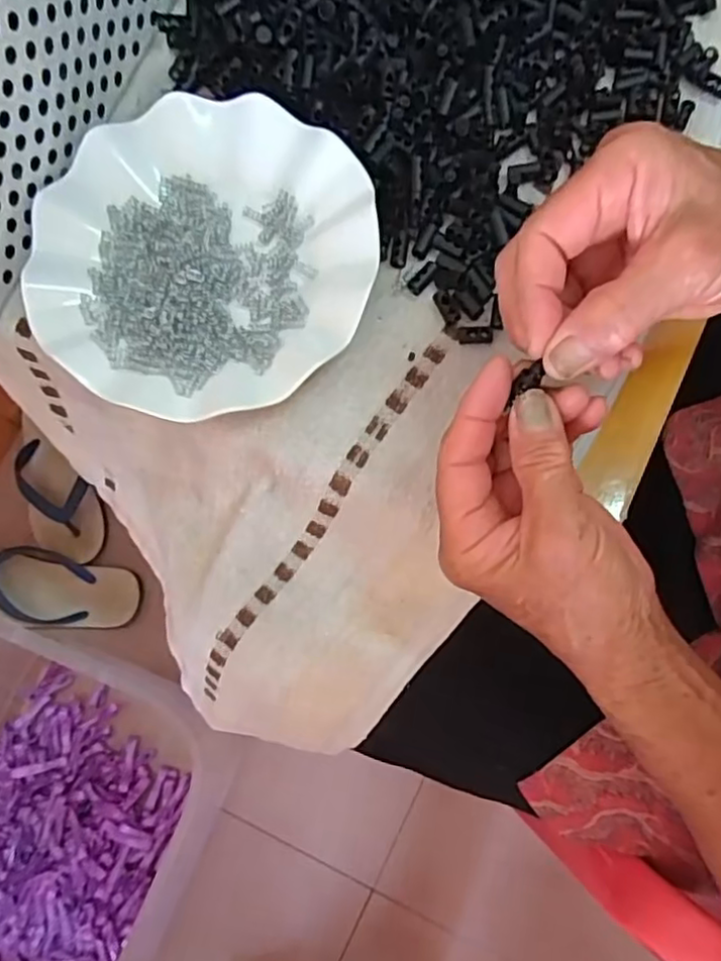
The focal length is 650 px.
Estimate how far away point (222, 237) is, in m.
0.341
